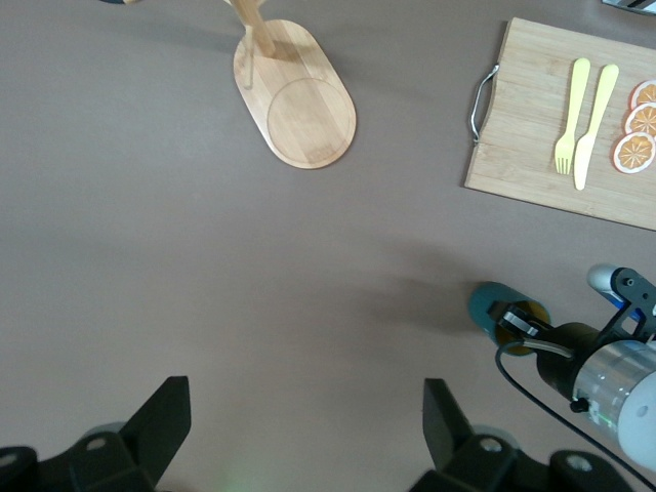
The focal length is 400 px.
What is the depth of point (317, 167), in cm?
58.6
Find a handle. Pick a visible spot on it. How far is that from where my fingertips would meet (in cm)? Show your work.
Where the fingertips would meet: pixel (306, 400), depth ≈ 16.4 cm
Handle: pixel (581, 66), depth ≈ 54.8 cm
Ahead = object depth − fingertip depth = 54.8 − 16.4 = 38.4 cm
Right of the fingertips ≈ 35.9 cm
Down from the fingertips ≈ -31.8 cm
Straight-line distance = √(ahead² + right² + down²) = √(38.4² + 35.9² + (-31.8)²) = 61.4 cm
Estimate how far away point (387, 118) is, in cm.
58.4
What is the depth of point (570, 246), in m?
0.61
